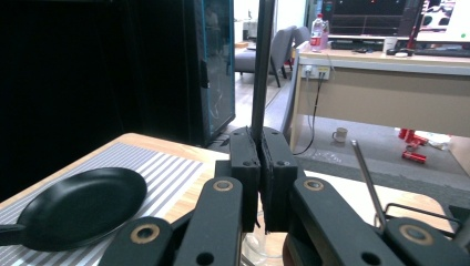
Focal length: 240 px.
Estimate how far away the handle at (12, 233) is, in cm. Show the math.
Actual size ≈ 2.3 cm
Edge pixels: (12, 224), (12, 244)
Size in the image = 244 − 224 = 20 px
Depth = focal length × actual size ÷ size in the image = 240 × 2.3 ÷ 20 = 27.6 cm
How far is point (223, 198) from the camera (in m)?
0.065
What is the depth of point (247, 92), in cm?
323.0
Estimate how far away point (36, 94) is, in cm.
108.9
